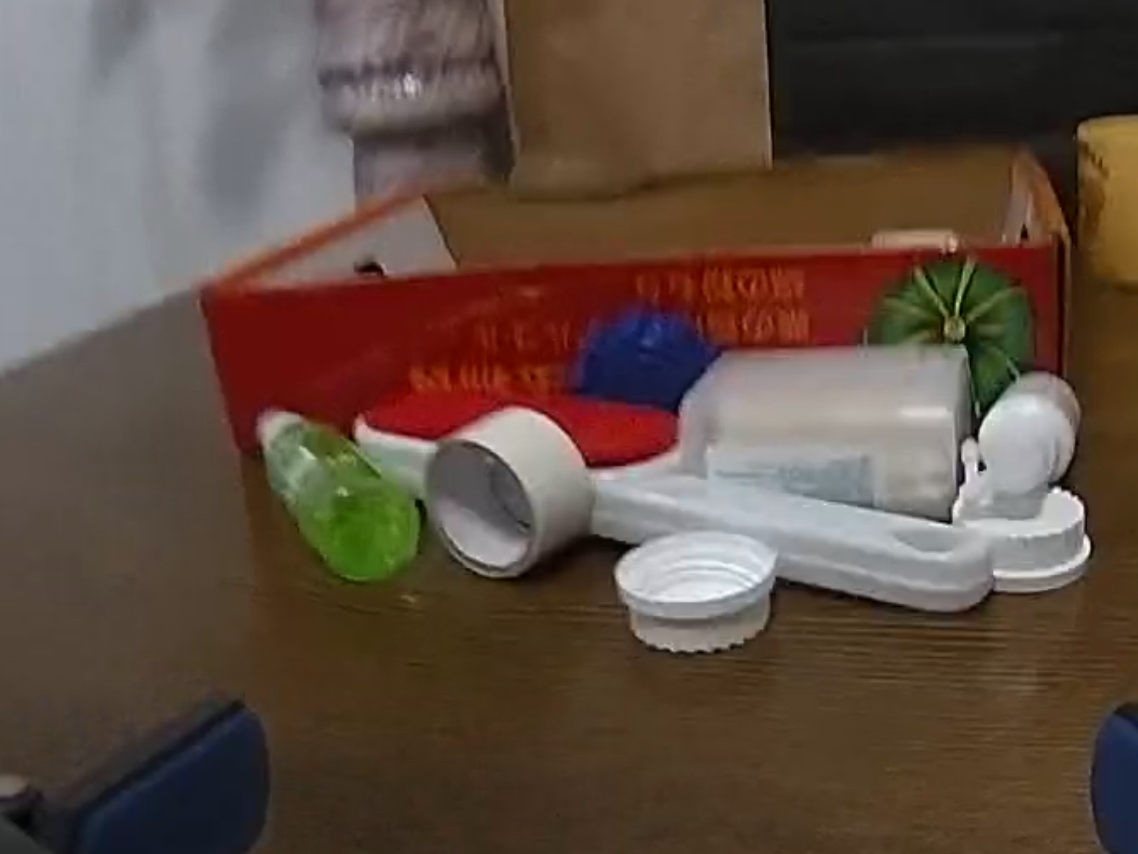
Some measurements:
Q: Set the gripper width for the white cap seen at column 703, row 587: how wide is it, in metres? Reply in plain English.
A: A gripper closing on the white cap seen at column 703, row 587 needs an opening of about 0.038 metres.
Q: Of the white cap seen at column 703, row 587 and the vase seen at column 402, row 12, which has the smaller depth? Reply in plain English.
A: Of the white cap seen at column 703, row 587 and the vase seen at column 402, row 12, the lower depth value goes to the white cap.
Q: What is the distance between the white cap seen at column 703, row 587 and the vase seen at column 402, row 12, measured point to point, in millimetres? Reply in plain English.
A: Going straight from the white cap seen at column 703, row 587 to the vase seen at column 402, row 12 covers 636 millimetres.
